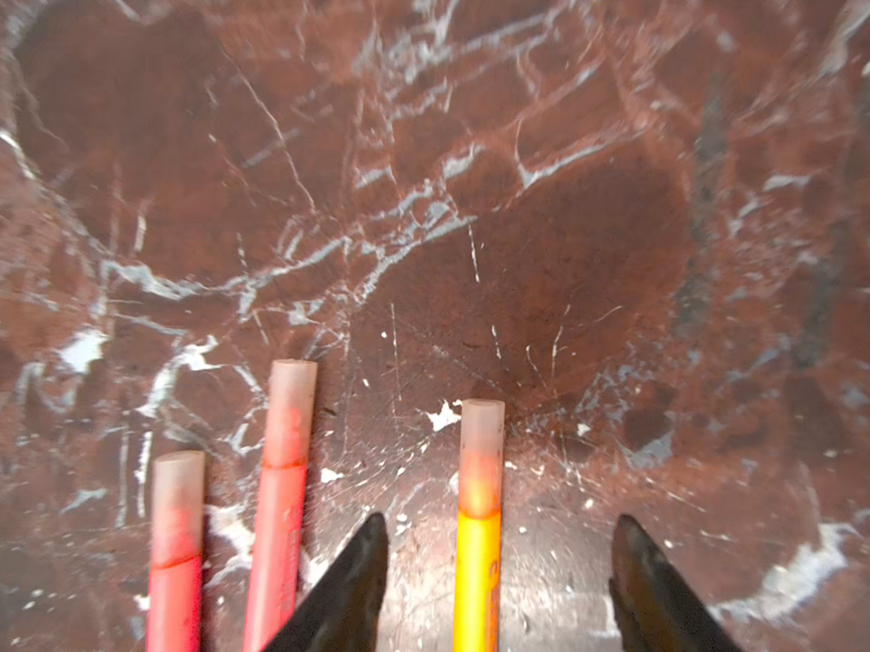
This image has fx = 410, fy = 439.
### How far should the hand move laterally to line up with the pen cap @ (x=180, y=469)? [inches] Roughly is fine.
5 inches to the left

### I need to know whether the translucent cap @ (x=291, y=375) is less than 2 inches from the hand's fingertips. Return a boolean.
false

### How much does the wrist need to advance for the fingertips to be even with the pen cap @ (x=180, y=469)? [inches] Roughly is fine.
2 inches

